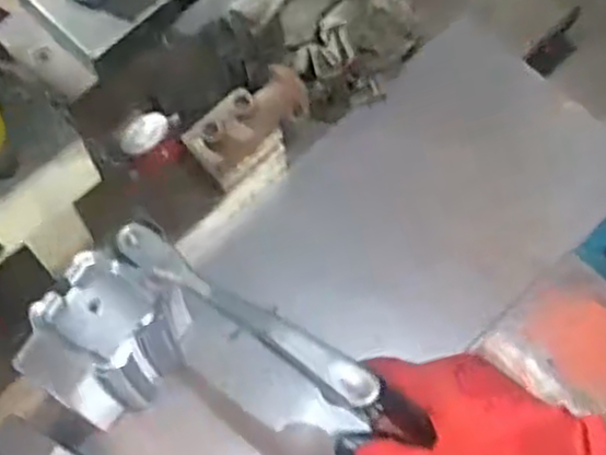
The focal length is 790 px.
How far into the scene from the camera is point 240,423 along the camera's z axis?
0.536 meters

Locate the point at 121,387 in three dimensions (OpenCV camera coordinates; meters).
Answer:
(-0.117, 0.103, 0.499)

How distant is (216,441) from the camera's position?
53.4cm

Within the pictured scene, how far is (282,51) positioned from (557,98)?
0.718ft

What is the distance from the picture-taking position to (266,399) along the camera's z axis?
1.763 ft

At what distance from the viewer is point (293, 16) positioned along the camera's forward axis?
64.2 centimetres

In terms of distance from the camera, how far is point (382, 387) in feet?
1.242

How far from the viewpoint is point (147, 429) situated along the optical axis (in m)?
0.536

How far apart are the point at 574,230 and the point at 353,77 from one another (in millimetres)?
206

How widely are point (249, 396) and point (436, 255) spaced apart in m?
0.186

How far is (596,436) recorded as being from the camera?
34.5cm

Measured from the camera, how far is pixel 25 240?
0.503 meters

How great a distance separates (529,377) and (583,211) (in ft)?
0.431

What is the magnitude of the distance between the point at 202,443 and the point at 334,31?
319 millimetres

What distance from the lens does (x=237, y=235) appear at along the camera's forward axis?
2.254 ft

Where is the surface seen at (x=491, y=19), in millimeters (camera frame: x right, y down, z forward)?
(158, -170, 705)

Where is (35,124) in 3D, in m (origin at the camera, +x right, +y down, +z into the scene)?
(-0.161, -0.060, 0.490)

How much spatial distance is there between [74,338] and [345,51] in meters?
0.305
